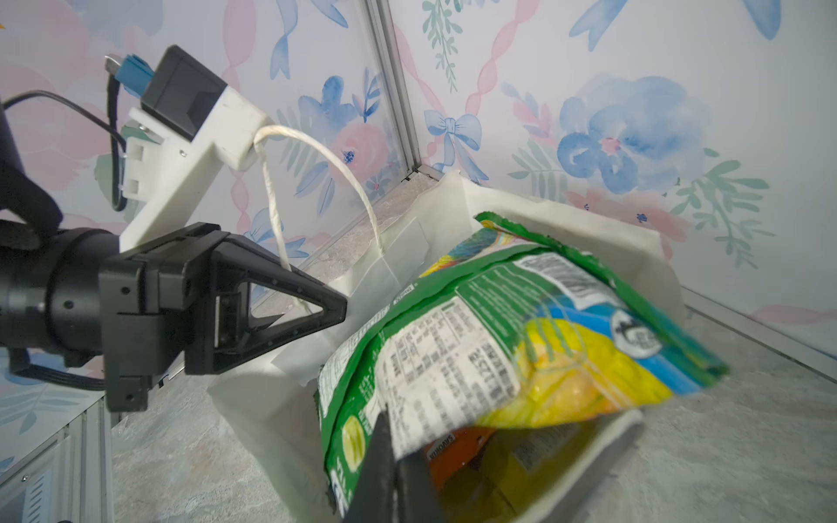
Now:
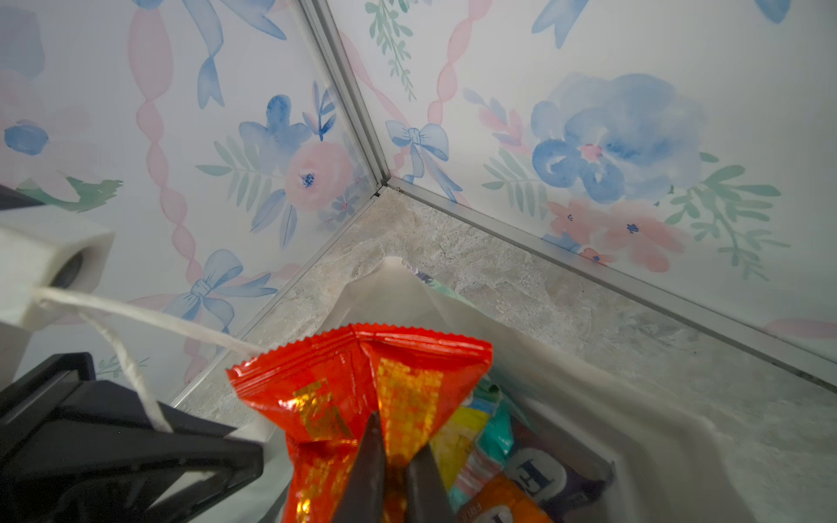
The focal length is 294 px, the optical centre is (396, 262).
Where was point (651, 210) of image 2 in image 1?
[659, 200]
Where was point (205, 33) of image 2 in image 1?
[284, 14]
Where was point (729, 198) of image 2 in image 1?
[727, 191]
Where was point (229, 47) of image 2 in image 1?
[300, 28]
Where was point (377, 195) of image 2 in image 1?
[407, 179]
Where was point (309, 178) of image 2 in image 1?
[349, 155]
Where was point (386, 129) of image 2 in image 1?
[424, 118]
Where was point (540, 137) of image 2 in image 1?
[566, 130]
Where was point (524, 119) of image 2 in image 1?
[554, 113]
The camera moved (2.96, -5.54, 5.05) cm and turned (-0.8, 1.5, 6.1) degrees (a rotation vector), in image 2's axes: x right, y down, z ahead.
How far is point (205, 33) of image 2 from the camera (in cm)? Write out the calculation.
Match in image 1: (284, 14)
Lens distortion: small, but non-square pixels can throw off triangulation
Estimated depth ~ 37.0 cm
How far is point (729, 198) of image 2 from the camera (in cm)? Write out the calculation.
Match in image 1: (727, 191)
Lens distortion: small
Corrected for the turn = (727, 191) rotated by (0.8, -1.5, -6.1) degrees = (702, 155)
Shift in y = 155 - 198 = -43 px
Pixels from centre = 155 - 262 = -107 px
Depth = (focal length * move down - pixels from centre * move ahead) / shift = (294 * (-5.54) - (-107) * 5.05) / (-43) = (-1628.76 - (-540.35)) / (-43) = -1088.41 / (-43) = 25.3 cm
